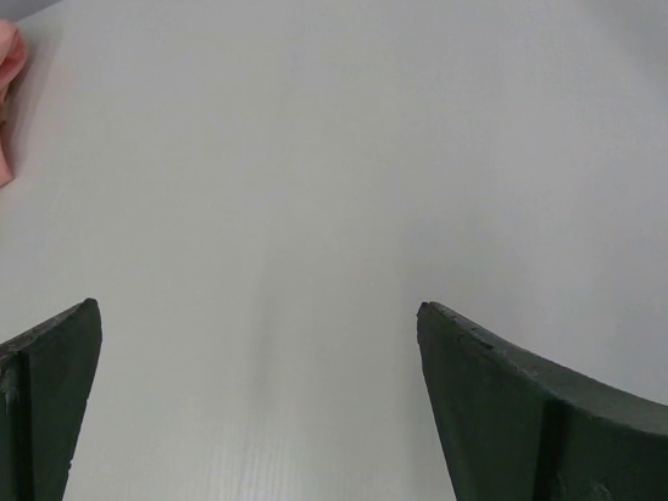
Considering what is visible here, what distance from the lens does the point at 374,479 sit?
11.28 inches

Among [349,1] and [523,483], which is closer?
[523,483]

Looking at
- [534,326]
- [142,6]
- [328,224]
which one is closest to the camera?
[534,326]

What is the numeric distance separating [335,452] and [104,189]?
31.3cm

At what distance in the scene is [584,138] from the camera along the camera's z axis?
308mm

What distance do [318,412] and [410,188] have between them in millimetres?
148

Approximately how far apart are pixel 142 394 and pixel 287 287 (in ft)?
0.433

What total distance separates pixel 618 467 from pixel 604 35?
0.322 m

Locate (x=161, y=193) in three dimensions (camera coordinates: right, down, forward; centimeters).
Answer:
(-14.4, -4.8, 42.6)

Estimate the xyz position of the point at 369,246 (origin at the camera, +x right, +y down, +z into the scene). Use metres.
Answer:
(0.021, -0.002, 0.336)

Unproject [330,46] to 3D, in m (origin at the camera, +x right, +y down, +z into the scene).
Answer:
(-0.003, -0.158, 0.408)

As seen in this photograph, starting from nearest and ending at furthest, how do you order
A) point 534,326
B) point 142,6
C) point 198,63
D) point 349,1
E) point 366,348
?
1. point 534,326
2. point 366,348
3. point 349,1
4. point 198,63
5. point 142,6

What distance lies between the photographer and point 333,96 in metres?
0.390

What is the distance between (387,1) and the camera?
1.317 ft

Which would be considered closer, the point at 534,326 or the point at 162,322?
the point at 534,326

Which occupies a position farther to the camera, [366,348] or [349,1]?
[349,1]

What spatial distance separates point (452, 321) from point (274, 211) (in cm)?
25.8

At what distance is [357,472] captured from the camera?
0.291 m

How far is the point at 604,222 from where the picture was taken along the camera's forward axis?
0.949ft

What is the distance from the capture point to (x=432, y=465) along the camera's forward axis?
0.915 feet

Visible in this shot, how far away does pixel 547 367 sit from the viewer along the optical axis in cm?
10.3

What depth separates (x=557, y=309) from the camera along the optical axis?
0.283 meters

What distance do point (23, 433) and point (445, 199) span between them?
27.3cm
